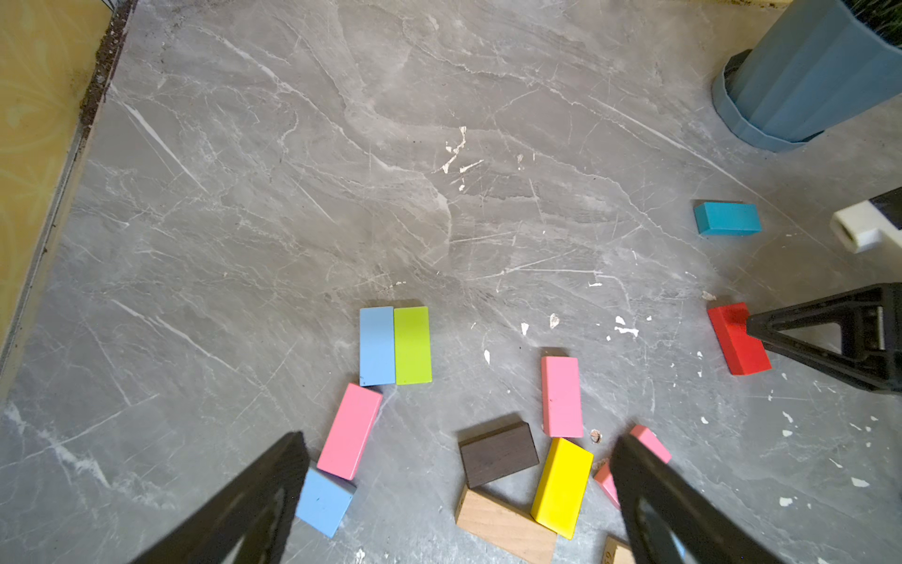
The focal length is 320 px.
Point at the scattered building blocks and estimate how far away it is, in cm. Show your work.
Position in the image: (561, 488)
Edge pixels: (540, 481), (584, 494)
Size in pixels = √((584 − 540)² + (494 − 481)²) = 46 px
Actual size ≈ 3.5 cm
Depth = focal length × actual size ÷ size in pixels = 320 × 3.5 ÷ 46 = 24.3 cm
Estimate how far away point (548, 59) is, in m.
0.395
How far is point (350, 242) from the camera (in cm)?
30.5
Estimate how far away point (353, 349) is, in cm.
27.7
